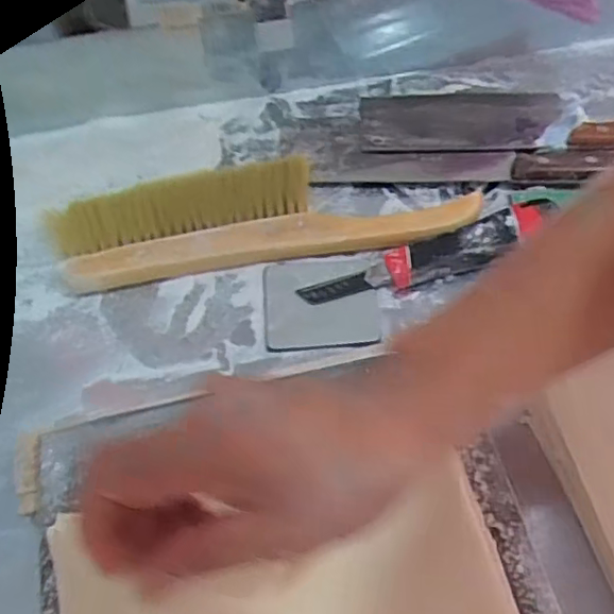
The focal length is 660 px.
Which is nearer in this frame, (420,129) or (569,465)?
(569,465)

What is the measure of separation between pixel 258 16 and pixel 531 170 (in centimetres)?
26.3

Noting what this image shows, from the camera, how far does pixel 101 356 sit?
485 mm

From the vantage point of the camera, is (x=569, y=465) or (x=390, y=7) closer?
(x=569, y=465)

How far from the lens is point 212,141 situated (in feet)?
1.988

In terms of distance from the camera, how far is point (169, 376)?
478 mm

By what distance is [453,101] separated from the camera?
636 millimetres

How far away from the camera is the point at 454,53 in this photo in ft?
2.259

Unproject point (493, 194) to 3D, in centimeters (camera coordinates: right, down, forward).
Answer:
(16.1, -9.7, 56.9)

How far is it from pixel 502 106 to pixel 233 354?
362 millimetres

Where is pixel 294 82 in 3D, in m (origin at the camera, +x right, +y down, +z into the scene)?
(-0.012, -0.219, 0.642)

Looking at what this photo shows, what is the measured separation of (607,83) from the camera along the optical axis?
652 millimetres

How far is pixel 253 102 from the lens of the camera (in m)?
0.637

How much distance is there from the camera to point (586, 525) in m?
0.400

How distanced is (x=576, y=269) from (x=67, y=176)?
18.10 inches

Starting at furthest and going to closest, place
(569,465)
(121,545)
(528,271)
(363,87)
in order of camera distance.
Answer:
(363,87) > (569,465) > (528,271) > (121,545)

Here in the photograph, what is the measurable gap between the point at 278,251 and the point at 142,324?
120mm

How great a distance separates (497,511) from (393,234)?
0.763 feet

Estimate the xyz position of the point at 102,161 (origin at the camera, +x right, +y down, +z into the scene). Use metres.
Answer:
(-0.183, -0.130, 0.589)

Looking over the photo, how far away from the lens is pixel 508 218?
0.518 metres

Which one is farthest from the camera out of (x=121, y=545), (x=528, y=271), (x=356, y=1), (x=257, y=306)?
(x=356, y=1)

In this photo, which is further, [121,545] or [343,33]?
[343,33]

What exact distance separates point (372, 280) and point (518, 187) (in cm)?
16.4
